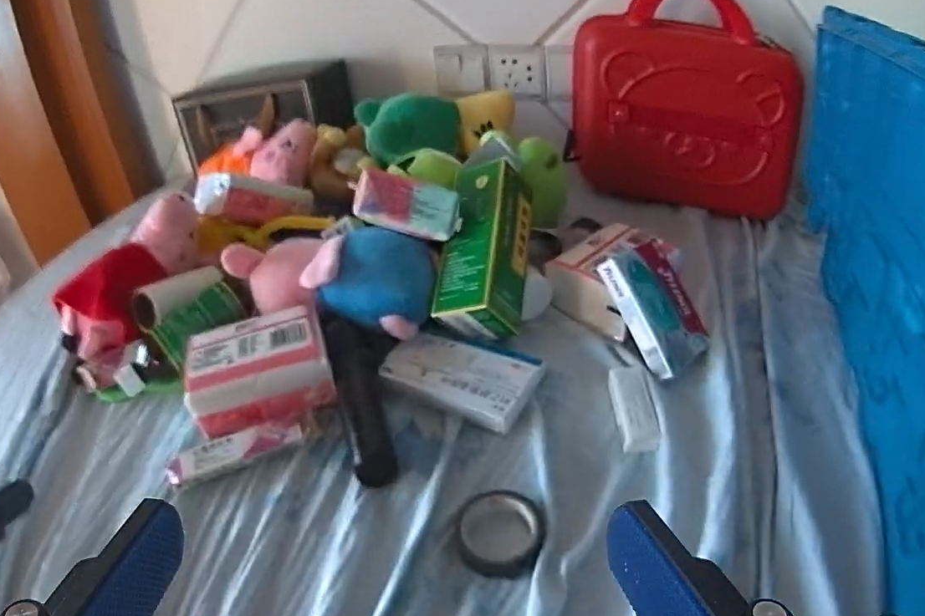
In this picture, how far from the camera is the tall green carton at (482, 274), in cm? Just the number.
39.0
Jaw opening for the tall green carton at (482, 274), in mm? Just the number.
65
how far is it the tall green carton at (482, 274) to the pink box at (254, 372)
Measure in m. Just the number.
0.187
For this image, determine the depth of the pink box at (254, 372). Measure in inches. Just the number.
14.7
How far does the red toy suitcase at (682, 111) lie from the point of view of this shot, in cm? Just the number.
47.7
